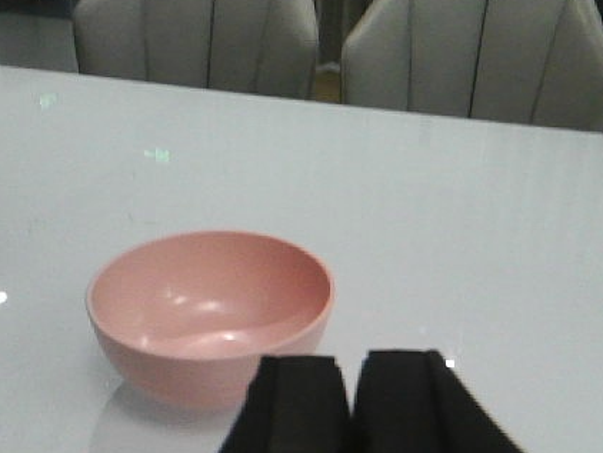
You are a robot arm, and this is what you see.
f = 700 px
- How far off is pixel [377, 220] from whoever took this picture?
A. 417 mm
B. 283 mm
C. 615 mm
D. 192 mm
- C. 615 mm
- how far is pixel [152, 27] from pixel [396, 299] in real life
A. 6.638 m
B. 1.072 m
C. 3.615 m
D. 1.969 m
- B. 1.072 m
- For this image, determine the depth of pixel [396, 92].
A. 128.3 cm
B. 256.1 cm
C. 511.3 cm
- A. 128.3 cm
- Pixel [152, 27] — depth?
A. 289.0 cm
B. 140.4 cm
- B. 140.4 cm
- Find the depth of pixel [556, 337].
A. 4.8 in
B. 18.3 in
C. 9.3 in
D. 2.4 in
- B. 18.3 in
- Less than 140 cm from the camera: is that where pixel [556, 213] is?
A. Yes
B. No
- A. Yes
